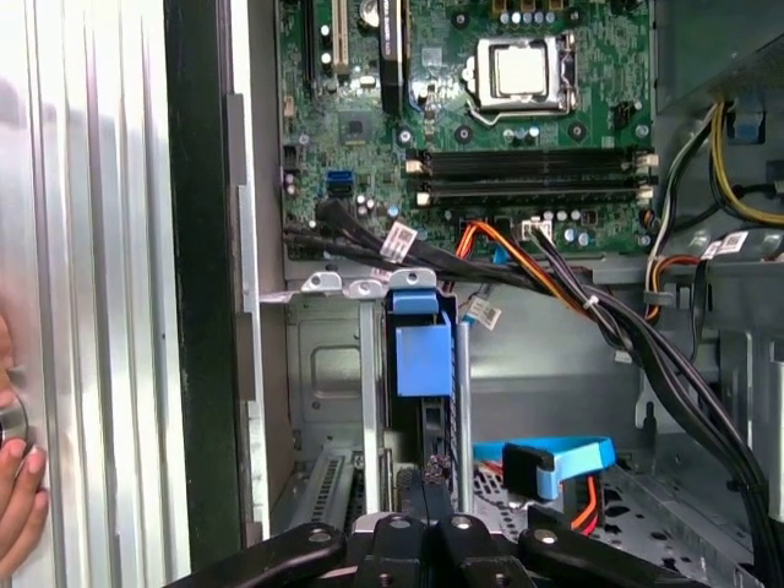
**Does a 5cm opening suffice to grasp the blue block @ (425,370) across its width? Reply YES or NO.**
YES.

